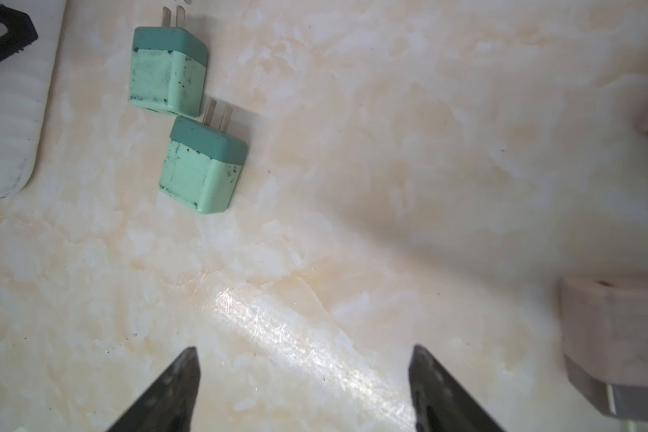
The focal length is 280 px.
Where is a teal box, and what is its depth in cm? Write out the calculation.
Location: (168, 54)
Edges: (131, 64), (205, 74)
Size in the image = √((205 − 131)² + (74 − 64)²) = 75 px
Real size ≈ 4.6 cm
Distance = focal length × real size ÷ size in the image = 280 × 4.6 ÷ 75 = 17.2 cm
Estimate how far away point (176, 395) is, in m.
0.078
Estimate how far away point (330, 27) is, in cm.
16.8
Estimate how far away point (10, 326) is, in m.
0.268
